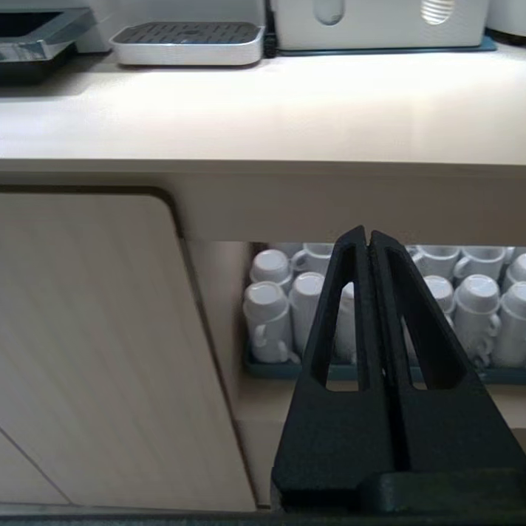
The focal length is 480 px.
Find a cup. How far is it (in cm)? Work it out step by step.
Location: (307, 284)
Edge pixels: (293, 338), (310, 272)
Apparent span = √((310 - 293)² + (338 - 272)²) = 68 px
True span ≈ 11.8 cm
Distance = focal length × true span / apparent span = 480 × 11.8 / 68 = 83.3 cm
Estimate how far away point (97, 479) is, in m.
0.96
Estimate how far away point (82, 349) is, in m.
0.65
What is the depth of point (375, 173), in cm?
45.2
